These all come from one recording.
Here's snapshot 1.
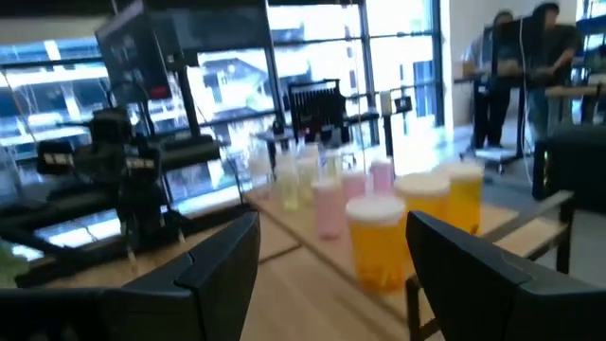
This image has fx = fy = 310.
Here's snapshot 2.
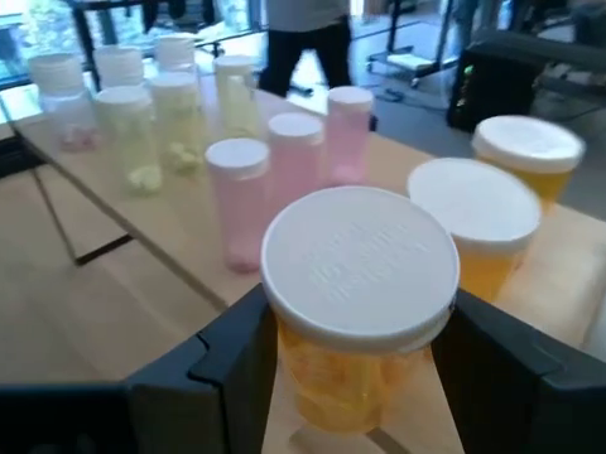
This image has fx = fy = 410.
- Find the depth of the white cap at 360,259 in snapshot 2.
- The camera is 0.09 meters from the white cap at 360,259 in snapshot 2.
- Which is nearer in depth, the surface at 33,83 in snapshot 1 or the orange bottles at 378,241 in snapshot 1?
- The orange bottles at 378,241 in snapshot 1 sits closer.
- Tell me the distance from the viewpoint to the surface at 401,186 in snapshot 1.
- Estimated at 0.26 meters.
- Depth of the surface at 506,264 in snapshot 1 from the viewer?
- 0.07 meters from the camera.
